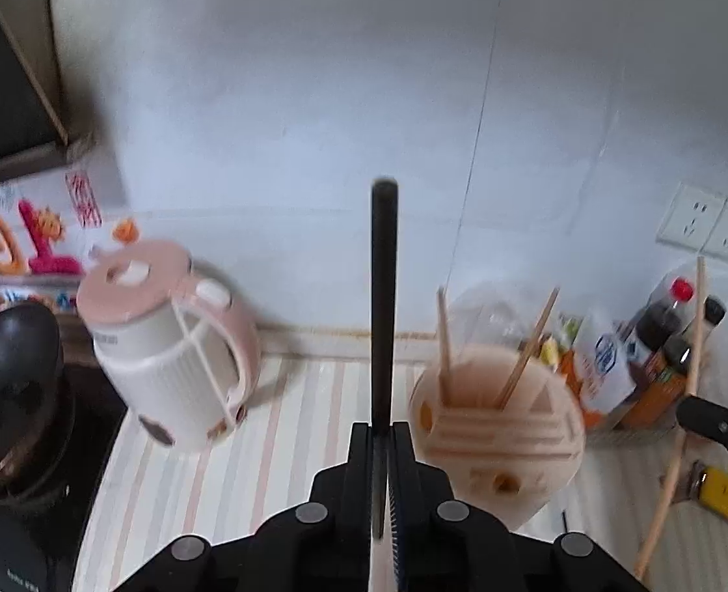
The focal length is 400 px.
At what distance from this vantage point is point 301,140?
378 mm

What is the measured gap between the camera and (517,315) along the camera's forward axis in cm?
44.1

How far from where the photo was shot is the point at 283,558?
60mm

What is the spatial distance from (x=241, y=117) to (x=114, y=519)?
488 millimetres

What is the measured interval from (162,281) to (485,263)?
0.359 metres

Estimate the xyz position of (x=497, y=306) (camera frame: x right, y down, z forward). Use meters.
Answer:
(0.156, 0.011, 0.452)

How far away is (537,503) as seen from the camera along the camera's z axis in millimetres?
228

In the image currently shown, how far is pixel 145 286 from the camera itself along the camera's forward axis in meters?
0.339

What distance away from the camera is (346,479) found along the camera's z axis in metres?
0.088

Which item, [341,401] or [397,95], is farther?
[341,401]

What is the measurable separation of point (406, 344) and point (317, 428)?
172 mm

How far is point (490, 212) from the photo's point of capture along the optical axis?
0.421 metres

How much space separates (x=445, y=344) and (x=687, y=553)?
494 millimetres

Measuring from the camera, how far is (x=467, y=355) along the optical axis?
33.0cm

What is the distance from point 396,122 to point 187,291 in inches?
9.89

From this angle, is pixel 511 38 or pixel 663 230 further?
pixel 663 230

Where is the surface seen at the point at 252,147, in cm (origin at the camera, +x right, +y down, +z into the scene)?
(-11.6, -15.4, 38.4)

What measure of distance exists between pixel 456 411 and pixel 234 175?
32.5 centimetres

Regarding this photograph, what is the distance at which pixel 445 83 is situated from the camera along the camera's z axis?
0.330m

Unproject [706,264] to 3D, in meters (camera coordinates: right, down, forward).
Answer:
(0.496, -0.060, 0.424)
